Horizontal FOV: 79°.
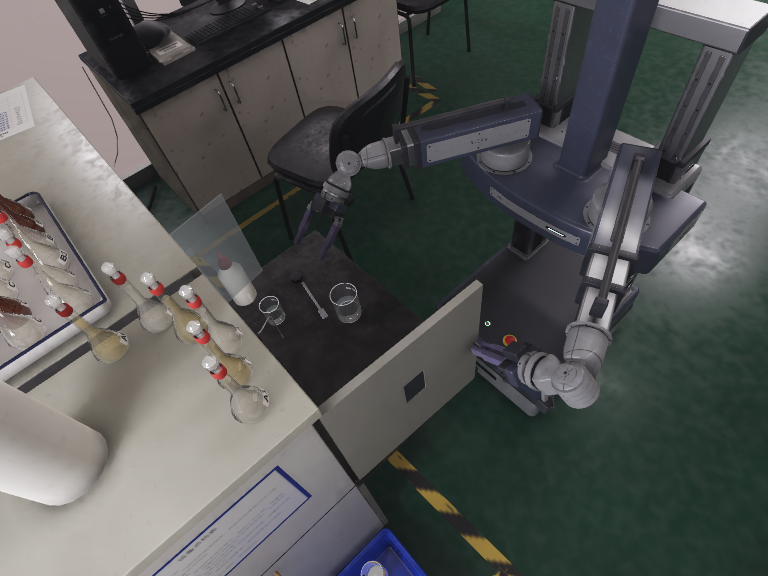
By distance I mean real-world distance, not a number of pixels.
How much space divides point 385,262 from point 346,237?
26.3cm

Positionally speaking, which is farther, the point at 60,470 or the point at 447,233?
the point at 447,233

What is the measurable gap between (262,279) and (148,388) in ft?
2.304

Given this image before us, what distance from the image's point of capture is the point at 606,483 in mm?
1536

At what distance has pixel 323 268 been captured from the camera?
1424 mm

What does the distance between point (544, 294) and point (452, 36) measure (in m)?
2.439

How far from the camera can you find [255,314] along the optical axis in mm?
1354

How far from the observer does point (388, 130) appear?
183.1cm

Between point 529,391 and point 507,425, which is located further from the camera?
point 507,425

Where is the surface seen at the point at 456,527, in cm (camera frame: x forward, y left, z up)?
(151.3, -23.6, -77.9)

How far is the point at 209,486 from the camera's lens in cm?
64.9

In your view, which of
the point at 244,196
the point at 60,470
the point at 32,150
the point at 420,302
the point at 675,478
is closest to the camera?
the point at 60,470

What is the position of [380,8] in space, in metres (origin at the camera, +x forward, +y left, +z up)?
(2.422, 0.018, 1.456)

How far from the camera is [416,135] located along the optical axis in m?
1.138

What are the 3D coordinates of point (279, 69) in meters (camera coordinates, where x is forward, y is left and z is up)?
(2.236, 0.502, 1.050)

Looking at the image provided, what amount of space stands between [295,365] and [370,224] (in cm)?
123.2

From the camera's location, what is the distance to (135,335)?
2.675ft

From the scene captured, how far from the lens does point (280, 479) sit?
2.478ft

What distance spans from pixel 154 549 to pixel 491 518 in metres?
1.188

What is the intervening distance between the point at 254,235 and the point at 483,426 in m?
1.466

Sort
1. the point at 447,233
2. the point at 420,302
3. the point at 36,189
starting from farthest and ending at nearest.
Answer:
the point at 447,233
the point at 420,302
the point at 36,189

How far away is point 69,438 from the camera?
624 millimetres

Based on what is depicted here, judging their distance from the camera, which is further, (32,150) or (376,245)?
(376,245)
